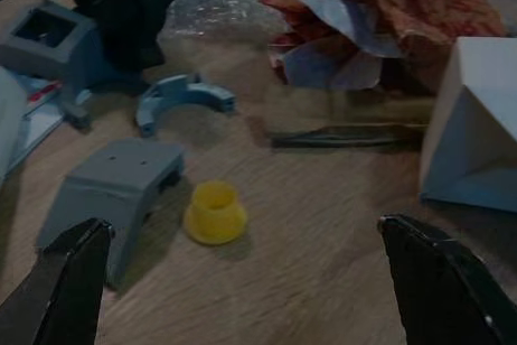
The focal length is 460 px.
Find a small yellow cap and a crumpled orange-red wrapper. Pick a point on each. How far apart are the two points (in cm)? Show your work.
Small yellow cap: at (215, 215), depth ≈ 20.8 cm
Crumpled orange-red wrapper: at (383, 21), depth ≈ 25.8 cm
Difference across the image ≈ 14.2 cm
Depth difference = 25.8 - 20.8 = 5.0 cm
Straight-line distance = √(difference across the image² + depth difference²) = √(14.2² + 5.0²) = 15.1 cm
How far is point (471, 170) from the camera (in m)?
0.206
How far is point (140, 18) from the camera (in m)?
0.282
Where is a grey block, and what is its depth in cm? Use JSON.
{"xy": [115, 186], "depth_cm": 21.4}
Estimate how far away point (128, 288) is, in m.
0.195
